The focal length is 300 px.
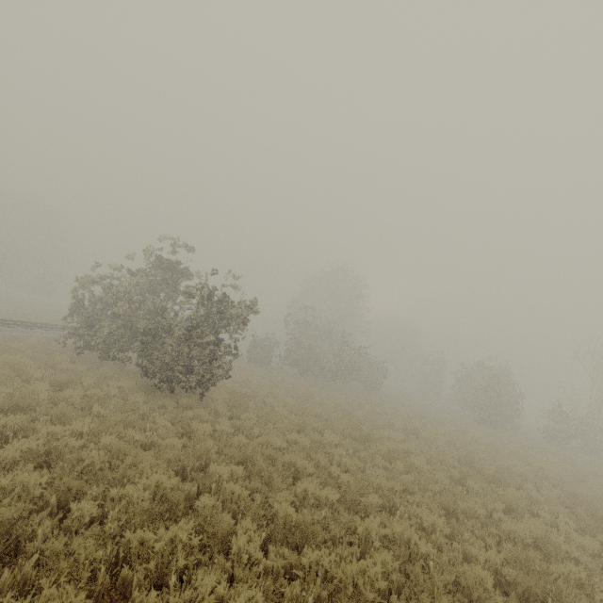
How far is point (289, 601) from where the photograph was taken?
4145 mm

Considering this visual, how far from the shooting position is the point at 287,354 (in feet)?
102

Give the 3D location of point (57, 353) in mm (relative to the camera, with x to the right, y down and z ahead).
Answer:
(-12332, 2648, 15266)

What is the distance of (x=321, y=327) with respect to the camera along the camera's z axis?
114ft

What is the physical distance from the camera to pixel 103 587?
12.3 feet

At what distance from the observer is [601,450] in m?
25.3

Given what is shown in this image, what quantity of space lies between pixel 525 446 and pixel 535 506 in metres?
14.3

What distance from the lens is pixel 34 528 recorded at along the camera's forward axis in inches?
164

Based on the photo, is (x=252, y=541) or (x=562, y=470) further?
(x=562, y=470)

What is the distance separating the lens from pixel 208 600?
3.48 meters

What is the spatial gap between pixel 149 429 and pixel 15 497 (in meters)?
4.20

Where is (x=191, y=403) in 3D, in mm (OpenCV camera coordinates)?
(-4153, 3867, 11406)

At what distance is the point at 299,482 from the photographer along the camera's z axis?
685 cm

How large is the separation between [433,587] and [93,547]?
4914 mm

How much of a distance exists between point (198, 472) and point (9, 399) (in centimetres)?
560

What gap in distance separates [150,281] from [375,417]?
1534 centimetres

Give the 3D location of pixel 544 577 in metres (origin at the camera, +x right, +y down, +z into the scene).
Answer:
(4.54, 5.16, 5.64)

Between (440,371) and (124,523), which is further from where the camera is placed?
(440,371)

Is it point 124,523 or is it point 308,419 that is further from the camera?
point 308,419

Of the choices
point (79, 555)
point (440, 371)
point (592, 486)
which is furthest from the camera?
point (440, 371)

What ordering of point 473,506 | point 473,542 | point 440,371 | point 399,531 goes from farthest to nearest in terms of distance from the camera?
point 440,371 → point 473,506 → point 473,542 → point 399,531

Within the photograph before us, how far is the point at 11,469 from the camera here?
5434 millimetres
